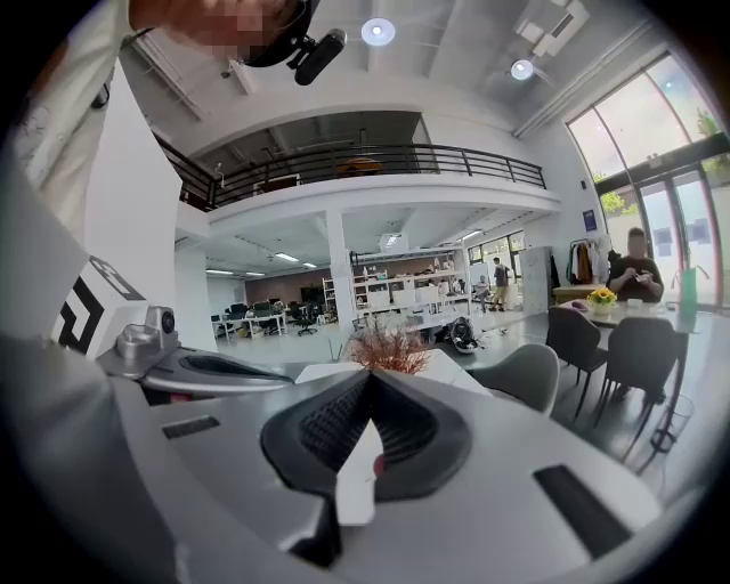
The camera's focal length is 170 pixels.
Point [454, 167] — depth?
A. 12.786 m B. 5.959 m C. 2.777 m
C. 2.777 m
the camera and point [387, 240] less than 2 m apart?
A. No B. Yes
A. No
